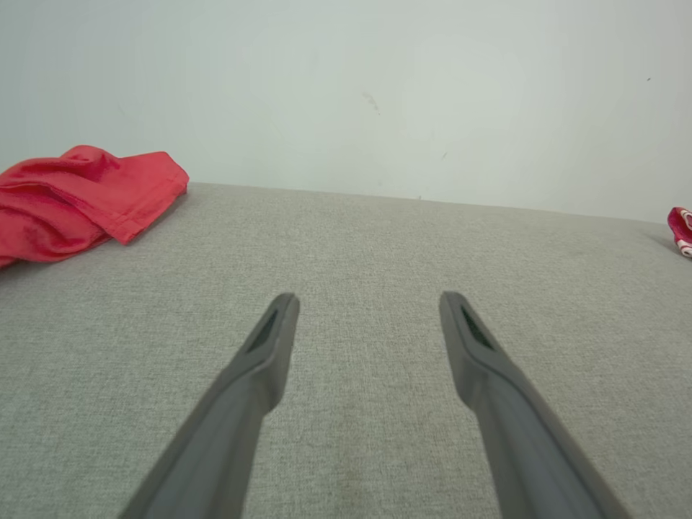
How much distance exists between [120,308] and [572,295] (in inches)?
13.09

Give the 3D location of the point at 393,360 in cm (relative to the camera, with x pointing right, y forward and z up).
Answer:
(2.8, 21.1, -6.0)

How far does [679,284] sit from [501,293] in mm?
220

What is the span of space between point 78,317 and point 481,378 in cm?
23.6

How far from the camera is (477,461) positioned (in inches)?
6.73

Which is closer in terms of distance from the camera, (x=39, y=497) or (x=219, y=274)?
(x=39, y=497)

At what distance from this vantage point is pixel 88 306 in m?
0.223

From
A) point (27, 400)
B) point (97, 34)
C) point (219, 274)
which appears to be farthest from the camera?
point (97, 34)

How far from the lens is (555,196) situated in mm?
760

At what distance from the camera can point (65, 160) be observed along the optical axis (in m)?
0.262

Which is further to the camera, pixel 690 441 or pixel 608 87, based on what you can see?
pixel 608 87

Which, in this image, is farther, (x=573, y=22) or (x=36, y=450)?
(x=573, y=22)

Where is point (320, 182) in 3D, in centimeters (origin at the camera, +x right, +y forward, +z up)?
(-5.1, 68.6, 15.0)

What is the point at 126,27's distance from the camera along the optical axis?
52.1 cm

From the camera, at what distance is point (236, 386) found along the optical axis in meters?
0.072

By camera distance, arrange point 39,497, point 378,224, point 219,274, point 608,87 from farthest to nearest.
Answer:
1. point 608,87
2. point 378,224
3. point 219,274
4. point 39,497

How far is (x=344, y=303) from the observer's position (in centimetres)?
24.5

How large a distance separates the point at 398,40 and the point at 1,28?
613mm

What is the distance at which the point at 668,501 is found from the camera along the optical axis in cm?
16.6

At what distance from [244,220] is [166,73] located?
1.309 ft

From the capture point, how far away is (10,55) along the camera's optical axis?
1.721ft

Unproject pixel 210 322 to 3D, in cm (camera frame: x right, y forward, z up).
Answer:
(-8.3, 22.0, -3.9)

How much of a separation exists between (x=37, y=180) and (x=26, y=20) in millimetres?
481
